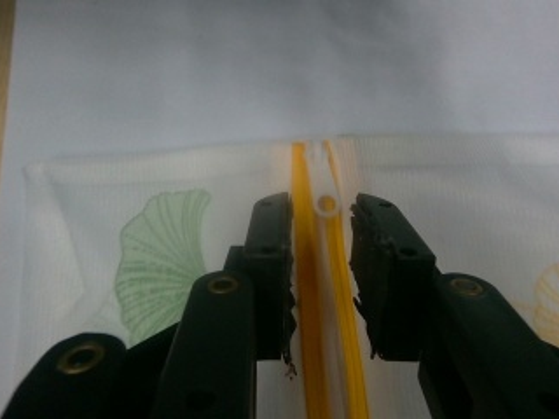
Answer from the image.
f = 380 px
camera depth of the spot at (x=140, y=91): 135 millimetres
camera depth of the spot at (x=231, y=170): 118 millimetres
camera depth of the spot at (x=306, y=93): 138 millimetres
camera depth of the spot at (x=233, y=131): 134 millimetres
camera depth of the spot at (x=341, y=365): 96 millimetres
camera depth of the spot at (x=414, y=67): 142 millimetres
